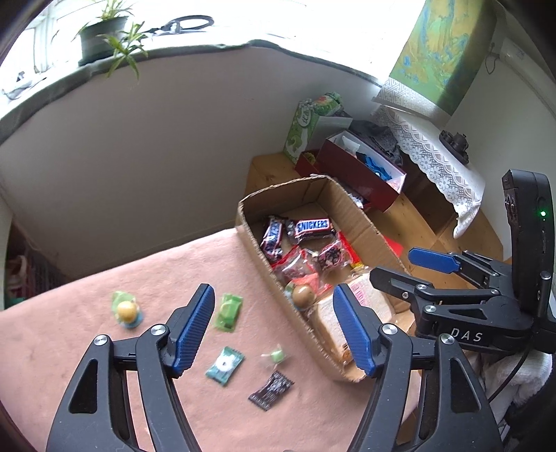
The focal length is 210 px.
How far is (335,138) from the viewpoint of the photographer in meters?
0.71

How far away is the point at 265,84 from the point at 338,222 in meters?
0.52

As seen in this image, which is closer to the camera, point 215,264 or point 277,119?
point 215,264

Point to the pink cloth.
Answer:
(70, 347)

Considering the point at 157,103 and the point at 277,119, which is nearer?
the point at 157,103

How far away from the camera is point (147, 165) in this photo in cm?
58.0

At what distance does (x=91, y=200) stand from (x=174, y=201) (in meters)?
0.34

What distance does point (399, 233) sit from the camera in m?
0.79

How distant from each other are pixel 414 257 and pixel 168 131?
66.2cm

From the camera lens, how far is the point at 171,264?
0.26 meters

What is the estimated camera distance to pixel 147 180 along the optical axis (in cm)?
62.9

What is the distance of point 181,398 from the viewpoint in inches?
6.85

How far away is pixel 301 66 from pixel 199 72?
337 mm

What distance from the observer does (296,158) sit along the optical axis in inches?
32.70

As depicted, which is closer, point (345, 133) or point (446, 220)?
point (345, 133)

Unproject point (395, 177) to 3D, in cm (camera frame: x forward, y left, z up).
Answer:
(72.7, -48.0, 21.4)

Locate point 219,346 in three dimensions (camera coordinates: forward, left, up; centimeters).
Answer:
(22.4, 6.5, -13.7)

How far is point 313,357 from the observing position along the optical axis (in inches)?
9.28
